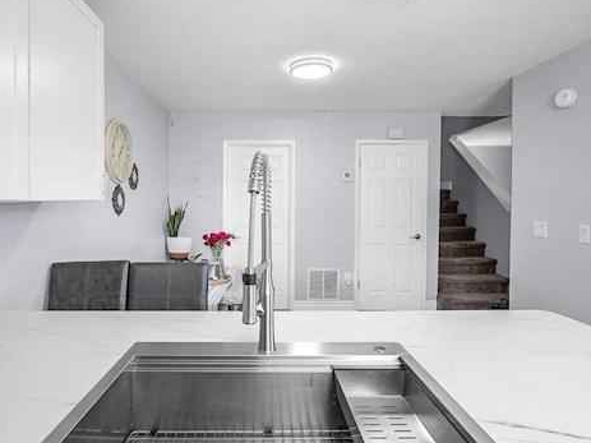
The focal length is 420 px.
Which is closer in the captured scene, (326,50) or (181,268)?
(181,268)

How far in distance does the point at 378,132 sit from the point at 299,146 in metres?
0.91

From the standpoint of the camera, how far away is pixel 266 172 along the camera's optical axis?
1042 millimetres

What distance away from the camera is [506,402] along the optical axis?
2.93ft

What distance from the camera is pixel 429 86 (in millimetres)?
3732

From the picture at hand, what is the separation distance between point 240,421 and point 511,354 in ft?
2.38

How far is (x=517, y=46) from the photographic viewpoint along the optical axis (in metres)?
2.81

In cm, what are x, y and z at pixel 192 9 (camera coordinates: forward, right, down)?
(211, -53, -109)

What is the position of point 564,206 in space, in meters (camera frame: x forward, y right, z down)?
(3.09, 1.85, -0.11)

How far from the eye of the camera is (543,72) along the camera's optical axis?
319 cm

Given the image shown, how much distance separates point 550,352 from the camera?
3.94 feet

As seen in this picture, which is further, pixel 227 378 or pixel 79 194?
pixel 79 194

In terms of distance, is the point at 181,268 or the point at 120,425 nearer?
the point at 120,425

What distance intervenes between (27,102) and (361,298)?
4.24 m

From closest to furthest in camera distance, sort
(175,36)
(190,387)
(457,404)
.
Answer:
(457,404) < (190,387) < (175,36)

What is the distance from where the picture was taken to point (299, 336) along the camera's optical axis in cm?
127

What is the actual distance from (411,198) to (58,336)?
14.1 ft

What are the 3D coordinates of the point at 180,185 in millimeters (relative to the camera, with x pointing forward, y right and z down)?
(4735, -1314, -409)

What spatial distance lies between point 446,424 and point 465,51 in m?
2.64

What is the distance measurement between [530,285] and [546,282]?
0.52ft

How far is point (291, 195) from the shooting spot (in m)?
4.85

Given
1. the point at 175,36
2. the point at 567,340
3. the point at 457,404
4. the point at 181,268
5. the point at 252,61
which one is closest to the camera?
the point at 457,404

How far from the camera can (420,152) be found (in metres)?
4.91
